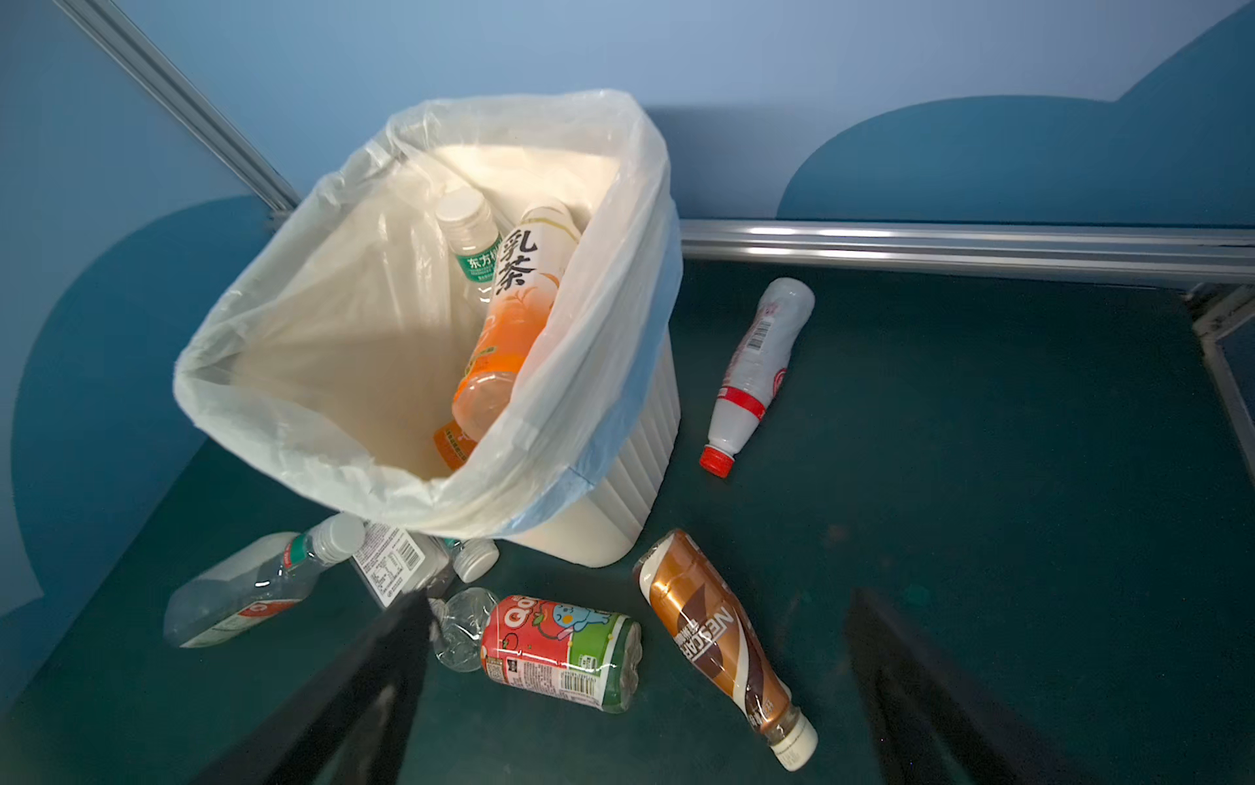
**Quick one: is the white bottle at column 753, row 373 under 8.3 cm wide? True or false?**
True.

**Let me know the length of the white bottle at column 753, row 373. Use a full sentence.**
Judging from the image, the white bottle at column 753, row 373 is about 20.7 cm long.

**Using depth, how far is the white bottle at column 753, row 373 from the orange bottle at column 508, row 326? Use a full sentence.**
In the real scene, the white bottle at column 753, row 373 and the orange bottle at column 508, row 326 are separated by 27.7 cm, point to point.

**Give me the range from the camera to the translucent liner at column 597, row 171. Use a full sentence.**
The estimated depth of the translucent liner at column 597, row 171 from the camera is 28.2 cm.

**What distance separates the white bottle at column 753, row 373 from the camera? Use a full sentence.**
The white bottle at column 753, row 373 lies at roughly 43.4 cm from the camera.

